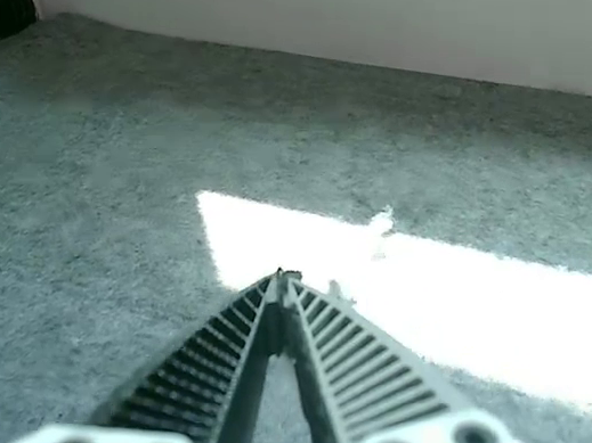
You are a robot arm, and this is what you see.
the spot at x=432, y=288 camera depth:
26 cm
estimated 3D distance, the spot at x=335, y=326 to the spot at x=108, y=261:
21 cm
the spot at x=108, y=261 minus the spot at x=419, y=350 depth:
5 cm
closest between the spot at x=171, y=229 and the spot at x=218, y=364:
the spot at x=218, y=364
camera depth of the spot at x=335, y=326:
10 cm
